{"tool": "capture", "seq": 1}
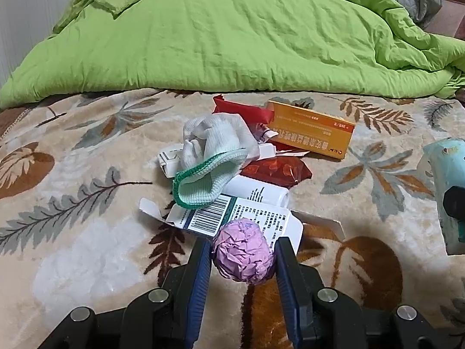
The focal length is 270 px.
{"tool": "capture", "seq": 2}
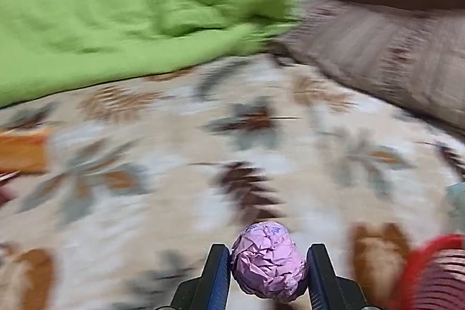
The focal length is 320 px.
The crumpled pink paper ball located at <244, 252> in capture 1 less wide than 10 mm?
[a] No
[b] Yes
a
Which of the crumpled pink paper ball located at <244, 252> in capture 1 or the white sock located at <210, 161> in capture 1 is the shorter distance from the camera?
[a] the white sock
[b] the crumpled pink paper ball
b
